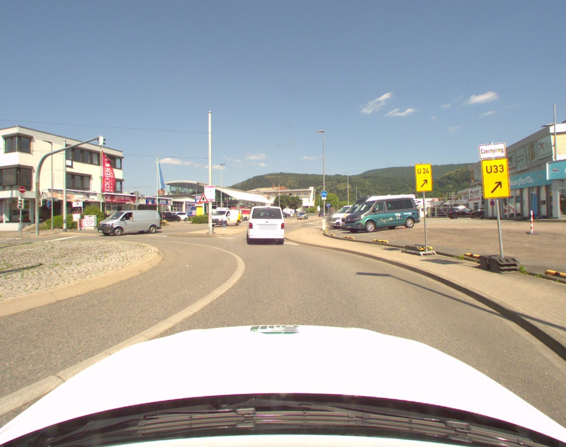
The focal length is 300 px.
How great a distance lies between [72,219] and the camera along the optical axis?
99.6 ft

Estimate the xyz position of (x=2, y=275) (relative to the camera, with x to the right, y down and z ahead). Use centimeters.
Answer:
(-613, 111, 623)

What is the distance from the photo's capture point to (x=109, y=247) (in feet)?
37.1

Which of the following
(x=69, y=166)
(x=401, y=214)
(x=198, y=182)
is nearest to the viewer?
(x=401, y=214)

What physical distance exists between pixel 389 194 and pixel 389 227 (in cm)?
354

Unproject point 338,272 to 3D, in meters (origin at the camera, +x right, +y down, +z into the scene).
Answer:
(1.43, 1.26, 7.87)

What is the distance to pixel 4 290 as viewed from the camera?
197 inches

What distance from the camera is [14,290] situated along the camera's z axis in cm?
498

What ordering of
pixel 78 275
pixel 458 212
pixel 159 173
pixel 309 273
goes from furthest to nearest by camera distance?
pixel 458 212 → pixel 159 173 → pixel 309 273 → pixel 78 275

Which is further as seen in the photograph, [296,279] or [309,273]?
[309,273]

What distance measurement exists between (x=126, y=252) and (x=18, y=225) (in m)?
32.1

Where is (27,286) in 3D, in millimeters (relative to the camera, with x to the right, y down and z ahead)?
(-4708, 1145, 5293)

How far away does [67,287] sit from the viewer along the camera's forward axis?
5183 mm

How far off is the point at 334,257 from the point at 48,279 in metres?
8.16

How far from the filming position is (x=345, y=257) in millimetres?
10620

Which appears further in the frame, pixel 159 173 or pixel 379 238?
pixel 159 173

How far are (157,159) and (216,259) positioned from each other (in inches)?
1072

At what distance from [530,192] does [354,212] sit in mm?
19879

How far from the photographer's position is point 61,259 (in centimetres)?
836

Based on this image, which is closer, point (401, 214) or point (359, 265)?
point (359, 265)

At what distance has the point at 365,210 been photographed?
18452mm

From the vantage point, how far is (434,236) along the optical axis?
43.8 feet

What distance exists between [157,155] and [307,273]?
98.6 ft
